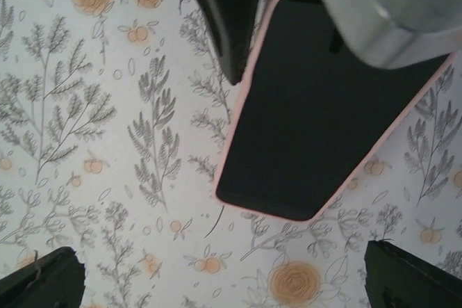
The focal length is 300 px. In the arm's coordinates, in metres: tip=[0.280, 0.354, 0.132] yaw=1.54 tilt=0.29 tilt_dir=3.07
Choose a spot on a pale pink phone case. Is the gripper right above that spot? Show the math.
Pale pink phone case: pixel (269, 10)
Going straight down, the gripper lands at: (224, 184)
Offset right in the image ≈ 0.018 m
Offset up in the image ≈ 0.086 m
Image right, in the arm's axes = (cos(yaw), sin(yaw)) = (cos(1.54), sin(1.54)) = (0.031, 1.000)
Image up, in the arm's axes = (-sin(yaw), cos(yaw)) = (-1.000, 0.031)
Move = offset right · image right + offset up · image up = 0.018 · (0.031, 1.000) + 0.086 · (-1.000, 0.031) = (-0.085, 0.021) m
Goal = tip + move = (0.280, 0.354) + (-0.085, 0.021) = (0.195, 0.375) m
Length of the move = √((-0.085)² + 0.021²) = 0.088 m
Lined up (within 0.02 m)? 0.088 ≥ 0.02, so no
